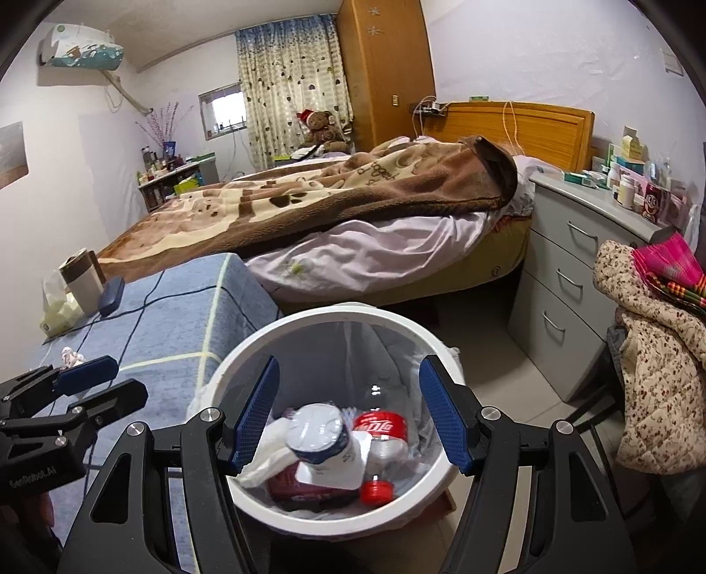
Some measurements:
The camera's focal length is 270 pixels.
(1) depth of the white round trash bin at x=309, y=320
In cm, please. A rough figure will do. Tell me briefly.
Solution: In camera coordinates, the white round trash bin at x=309, y=320 has a depth of 31 cm.
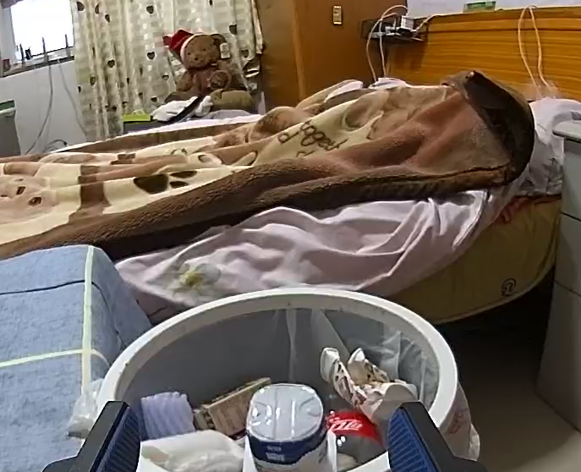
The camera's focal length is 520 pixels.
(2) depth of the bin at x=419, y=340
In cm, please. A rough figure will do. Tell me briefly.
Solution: In camera coordinates, the bin at x=419, y=340 has a depth of 37 cm.
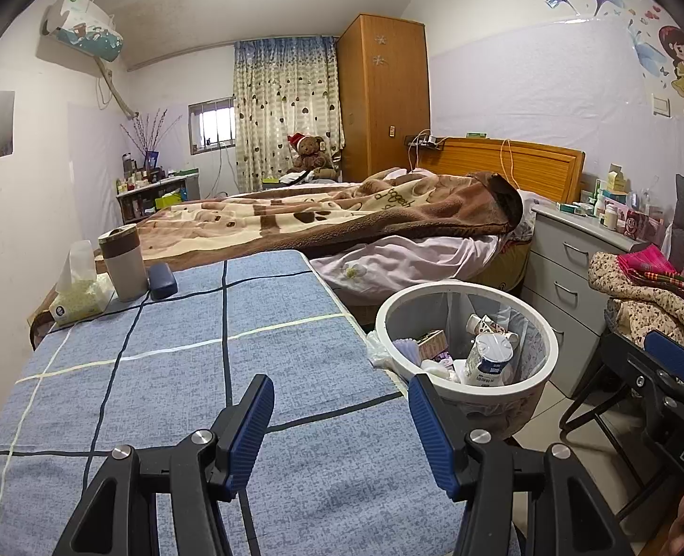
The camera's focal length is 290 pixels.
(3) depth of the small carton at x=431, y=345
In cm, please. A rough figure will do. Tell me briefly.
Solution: In camera coordinates, the small carton at x=431, y=345 has a depth of 40 cm.
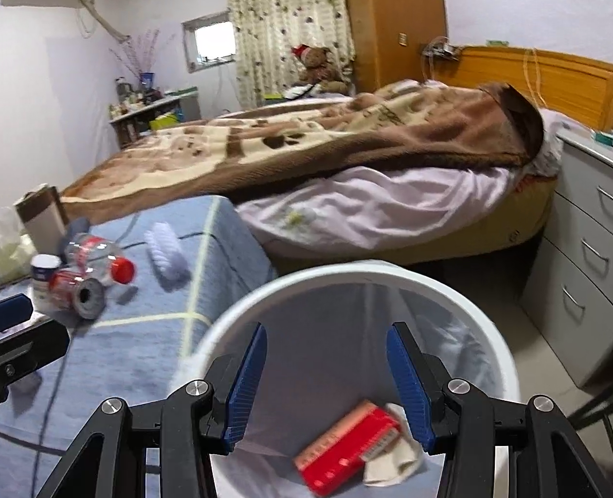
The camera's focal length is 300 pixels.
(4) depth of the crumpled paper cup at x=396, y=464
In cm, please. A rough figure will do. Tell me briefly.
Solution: In camera coordinates, the crumpled paper cup at x=396, y=464 has a depth of 22 cm.
